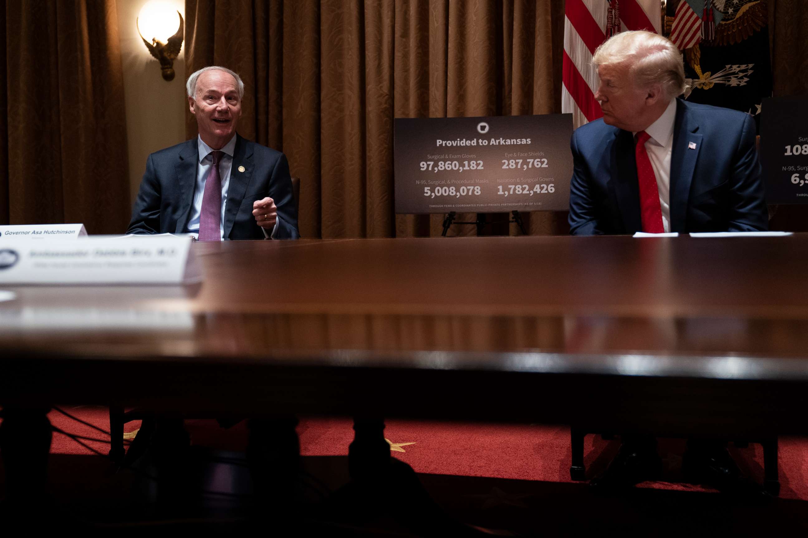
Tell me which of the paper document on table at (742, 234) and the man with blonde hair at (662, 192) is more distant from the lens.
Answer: Farther: the man with blonde hair
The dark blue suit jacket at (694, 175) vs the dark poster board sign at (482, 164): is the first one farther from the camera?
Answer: No
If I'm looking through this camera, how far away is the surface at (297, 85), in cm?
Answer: Looks like 448.0cm.
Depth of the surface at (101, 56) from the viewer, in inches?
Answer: Estimated at 188.2in.
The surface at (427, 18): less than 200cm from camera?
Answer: No
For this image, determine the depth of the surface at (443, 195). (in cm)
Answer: 352.8cm.
